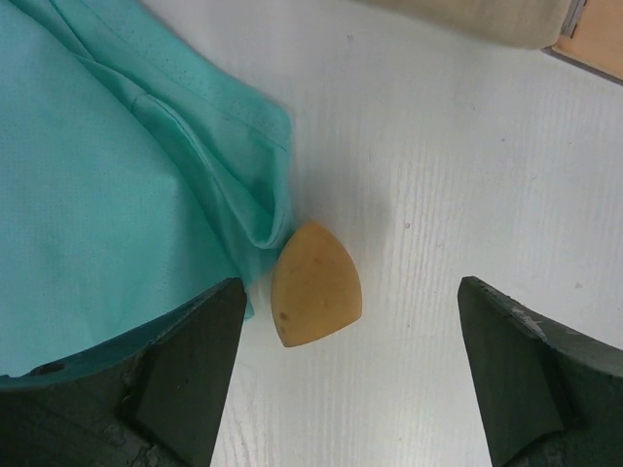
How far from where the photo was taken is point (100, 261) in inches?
6.57

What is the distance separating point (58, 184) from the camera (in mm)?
164

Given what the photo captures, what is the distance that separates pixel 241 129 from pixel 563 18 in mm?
138

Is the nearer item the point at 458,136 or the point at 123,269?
the point at 123,269

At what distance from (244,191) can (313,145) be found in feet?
0.118

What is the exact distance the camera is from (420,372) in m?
0.219

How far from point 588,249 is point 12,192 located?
0.256 meters

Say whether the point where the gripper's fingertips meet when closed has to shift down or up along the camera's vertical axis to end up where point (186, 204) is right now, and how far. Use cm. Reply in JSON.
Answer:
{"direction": "up", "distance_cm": 3.0}

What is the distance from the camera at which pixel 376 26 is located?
0.174 metres

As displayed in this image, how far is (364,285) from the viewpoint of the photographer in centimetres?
20.5

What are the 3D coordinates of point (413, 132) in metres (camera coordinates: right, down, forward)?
(0.046, -0.045, 0.186)

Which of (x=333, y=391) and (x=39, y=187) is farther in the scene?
(x=333, y=391)

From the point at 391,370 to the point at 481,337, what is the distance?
0.108 meters

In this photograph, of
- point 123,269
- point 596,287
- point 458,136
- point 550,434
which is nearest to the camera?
point 550,434

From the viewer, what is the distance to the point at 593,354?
7.6 cm

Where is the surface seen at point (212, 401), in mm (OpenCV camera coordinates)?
(-27, 46, 119)

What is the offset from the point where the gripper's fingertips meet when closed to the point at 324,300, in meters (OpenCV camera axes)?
(-0.009, 0.008, 0.022)

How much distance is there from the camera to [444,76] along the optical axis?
180 millimetres

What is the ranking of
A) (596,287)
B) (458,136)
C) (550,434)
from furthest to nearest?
(596,287) > (458,136) > (550,434)

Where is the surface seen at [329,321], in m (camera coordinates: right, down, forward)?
(0.008, 0.036, 0.171)

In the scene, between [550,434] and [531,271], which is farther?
[531,271]

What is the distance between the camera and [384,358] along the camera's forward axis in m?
0.216

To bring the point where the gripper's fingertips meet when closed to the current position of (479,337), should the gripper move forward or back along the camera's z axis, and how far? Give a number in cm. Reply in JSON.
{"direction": "back", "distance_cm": 2.8}

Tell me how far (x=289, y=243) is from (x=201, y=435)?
0.281 feet

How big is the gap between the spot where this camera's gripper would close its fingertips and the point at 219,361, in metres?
0.051

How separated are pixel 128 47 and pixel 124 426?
0.147 meters

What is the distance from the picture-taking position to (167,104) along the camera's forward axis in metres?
0.178
